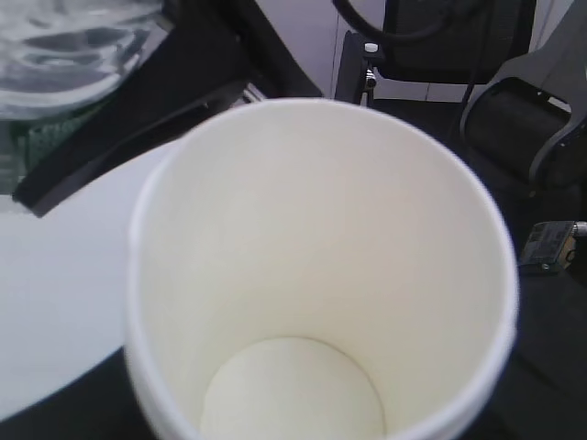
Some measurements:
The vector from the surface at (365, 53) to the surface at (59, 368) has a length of 107.7 cm.
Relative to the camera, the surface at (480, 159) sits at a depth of 40.9 cm.
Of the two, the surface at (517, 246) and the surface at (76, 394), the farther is the surface at (517, 246).
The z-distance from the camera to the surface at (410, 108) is 159.6 cm.
